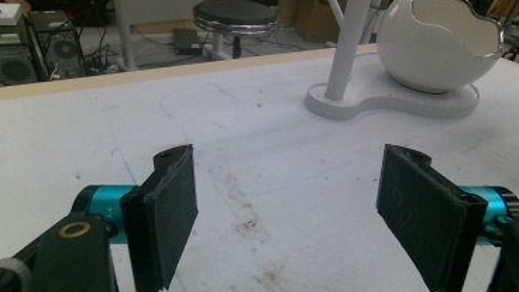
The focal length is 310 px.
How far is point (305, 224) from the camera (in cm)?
20.5
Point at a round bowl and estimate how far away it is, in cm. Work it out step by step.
Position in the image: (437, 41)
Endpoints: (377, 43), (501, 43)
Size in the image = 501 - 377 = 124 px
Real size ≈ 13.6 cm
Depth = focal length × real size / size in the image = 310 × 13.6 / 124 = 34.0 cm
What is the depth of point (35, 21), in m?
1.304
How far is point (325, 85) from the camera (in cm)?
35.1
